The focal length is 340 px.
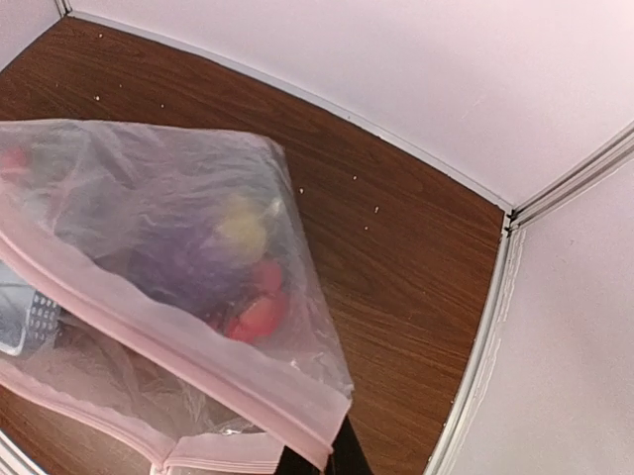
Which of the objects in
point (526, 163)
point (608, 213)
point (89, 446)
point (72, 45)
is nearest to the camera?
point (89, 446)

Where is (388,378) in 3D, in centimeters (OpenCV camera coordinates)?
(8.7, 18.6, 40.5)

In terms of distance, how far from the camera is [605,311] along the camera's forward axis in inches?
11.39

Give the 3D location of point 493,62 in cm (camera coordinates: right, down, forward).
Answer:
(22.9, -23.0, 36.6)

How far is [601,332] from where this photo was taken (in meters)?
0.281

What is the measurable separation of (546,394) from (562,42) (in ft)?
1.419

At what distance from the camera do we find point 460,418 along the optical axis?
1.316 feet

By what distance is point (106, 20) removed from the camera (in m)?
0.551

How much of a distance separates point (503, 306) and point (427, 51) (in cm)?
40.8

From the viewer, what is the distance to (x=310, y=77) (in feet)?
1.738

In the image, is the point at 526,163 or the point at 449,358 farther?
the point at 526,163

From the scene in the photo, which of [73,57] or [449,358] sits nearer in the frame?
[449,358]

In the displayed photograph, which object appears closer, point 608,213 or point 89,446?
point 89,446

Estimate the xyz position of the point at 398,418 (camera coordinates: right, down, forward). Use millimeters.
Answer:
(100, 239, 387)

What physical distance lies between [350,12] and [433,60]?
5.30 inches

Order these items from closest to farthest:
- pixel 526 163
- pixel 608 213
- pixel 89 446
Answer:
pixel 89 446 → pixel 608 213 → pixel 526 163

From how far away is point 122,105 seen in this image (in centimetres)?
47.5

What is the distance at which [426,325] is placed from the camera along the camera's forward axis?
0.441 meters

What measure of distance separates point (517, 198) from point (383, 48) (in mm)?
356

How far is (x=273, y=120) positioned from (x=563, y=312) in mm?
517

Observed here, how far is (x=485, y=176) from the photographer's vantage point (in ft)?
1.780

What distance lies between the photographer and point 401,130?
547 millimetres

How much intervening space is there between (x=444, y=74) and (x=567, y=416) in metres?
0.466
